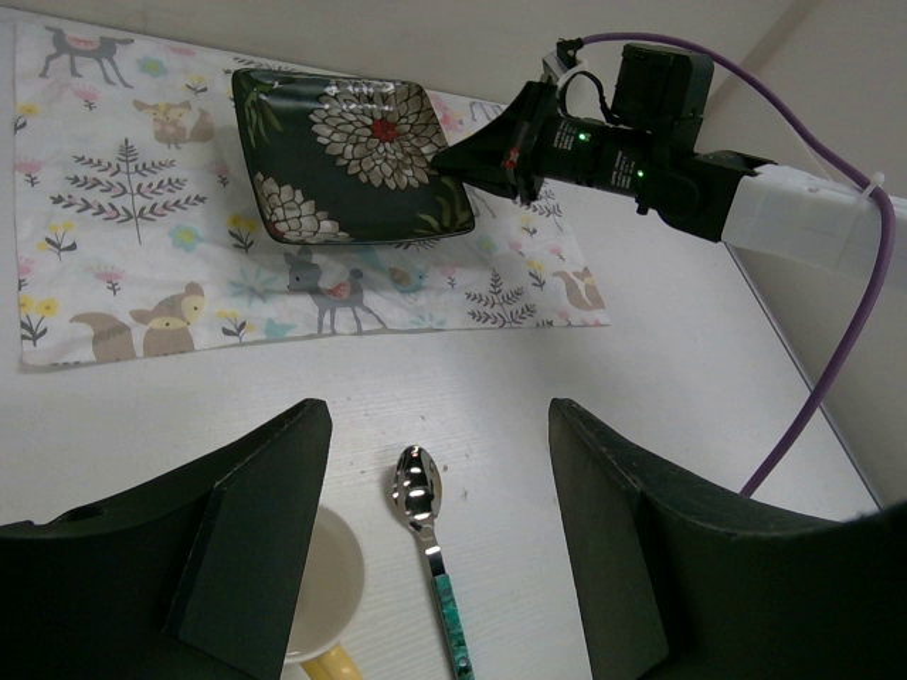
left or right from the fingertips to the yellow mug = left
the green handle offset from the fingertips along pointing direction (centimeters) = 2.9
